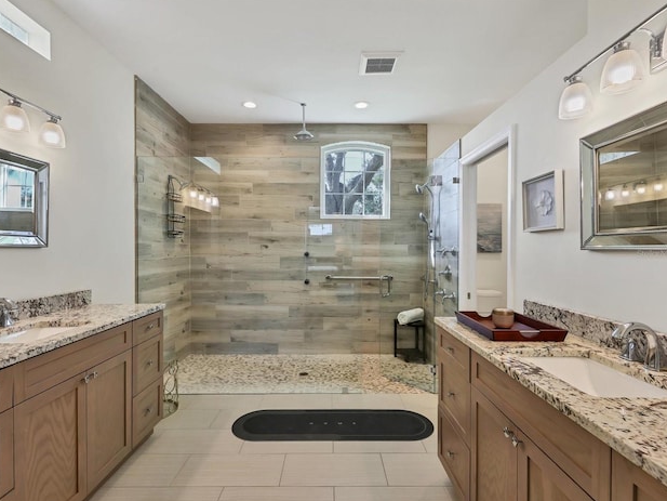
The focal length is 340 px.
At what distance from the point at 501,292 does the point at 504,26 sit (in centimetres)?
264

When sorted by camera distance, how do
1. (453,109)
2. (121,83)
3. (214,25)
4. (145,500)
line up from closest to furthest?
(145,500)
(214,25)
(121,83)
(453,109)

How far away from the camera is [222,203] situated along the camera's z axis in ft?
13.2

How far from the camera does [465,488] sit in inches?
62.3

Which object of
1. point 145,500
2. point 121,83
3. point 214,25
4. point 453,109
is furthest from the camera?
point 453,109

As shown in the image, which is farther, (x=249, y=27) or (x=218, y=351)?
(x=218, y=351)

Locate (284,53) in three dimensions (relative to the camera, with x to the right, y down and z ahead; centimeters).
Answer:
(-37, -149, 257)

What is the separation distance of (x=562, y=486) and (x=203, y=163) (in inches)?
161

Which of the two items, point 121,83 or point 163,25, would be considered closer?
point 163,25

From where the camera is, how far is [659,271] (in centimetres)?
132

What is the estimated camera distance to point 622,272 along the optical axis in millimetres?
1490

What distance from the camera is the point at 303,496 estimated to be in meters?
1.82

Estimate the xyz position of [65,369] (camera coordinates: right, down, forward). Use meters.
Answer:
(-1.21, 0.54, 1.51)

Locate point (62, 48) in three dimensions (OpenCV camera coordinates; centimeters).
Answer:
(-173, -129, 216)

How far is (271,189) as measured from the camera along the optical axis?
408cm

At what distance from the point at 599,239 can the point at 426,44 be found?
1.77 m

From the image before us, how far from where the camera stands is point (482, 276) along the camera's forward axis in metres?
4.02

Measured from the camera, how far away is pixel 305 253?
4045 millimetres

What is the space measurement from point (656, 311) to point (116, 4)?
10.6 feet

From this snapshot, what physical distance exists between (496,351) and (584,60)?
1.56 metres

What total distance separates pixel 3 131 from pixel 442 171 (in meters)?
3.53

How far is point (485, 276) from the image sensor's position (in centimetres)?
402

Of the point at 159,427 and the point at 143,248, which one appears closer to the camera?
the point at 159,427
